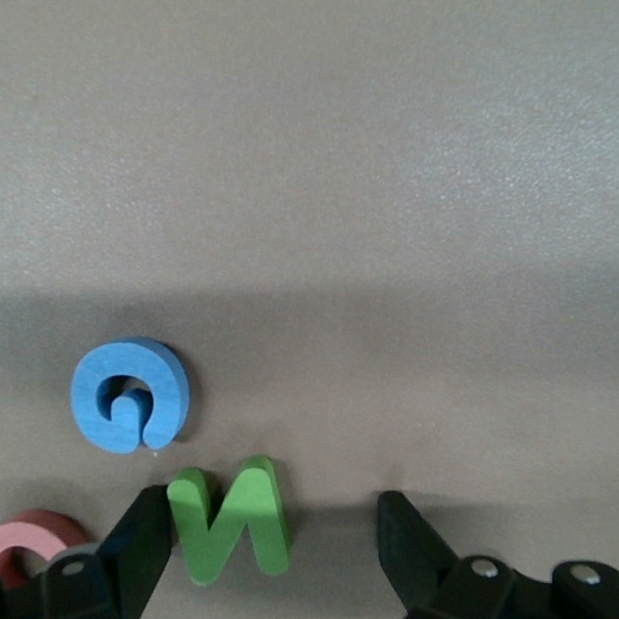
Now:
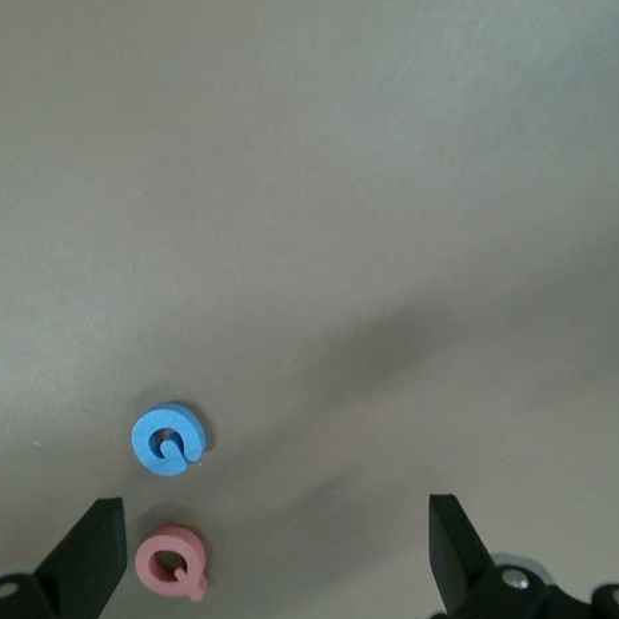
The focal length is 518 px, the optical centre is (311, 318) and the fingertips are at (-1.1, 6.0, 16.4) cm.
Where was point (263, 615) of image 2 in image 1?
out of view
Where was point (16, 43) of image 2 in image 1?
out of view
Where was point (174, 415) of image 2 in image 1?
[157, 363]
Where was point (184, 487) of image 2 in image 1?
[113, 473]
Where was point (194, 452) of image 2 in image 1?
[158, 437]
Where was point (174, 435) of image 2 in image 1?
[142, 393]
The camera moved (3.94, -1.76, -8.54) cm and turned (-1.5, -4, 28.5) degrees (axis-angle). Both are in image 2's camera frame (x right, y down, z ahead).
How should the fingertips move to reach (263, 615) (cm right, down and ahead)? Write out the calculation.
Same point in image 1: out of view, so can't triangulate
Estimated depth ≈ 25.3 cm
Right of the camera ≈ -2.4 cm
Down from the camera ≈ 14.7 cm
From the fingertips = (right, down, depth) - fingertips = (-2.4, 14.7, 25.3) - (-1.1, 6.0, 16.4) = (-1.3, 8.7, 8.9) cm
Would the fingertips close on that exact spot? no
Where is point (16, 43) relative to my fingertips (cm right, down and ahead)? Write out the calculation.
Same point in image 1: out of view, so can't triangulate
Estimated depth ≈ 21.2 cm
Right of the camera ≈ -12.2 cm
Down from the camera ≈ -11.4 cm
From the fingertips = (right, down, depth) - fingertips = (-12.2, -11.4, 21.2) - (-1.1, 6.0, 16.4) = (-11.1, -17.4, 4.8) cm
Would the fingertips close on that exact spot? no
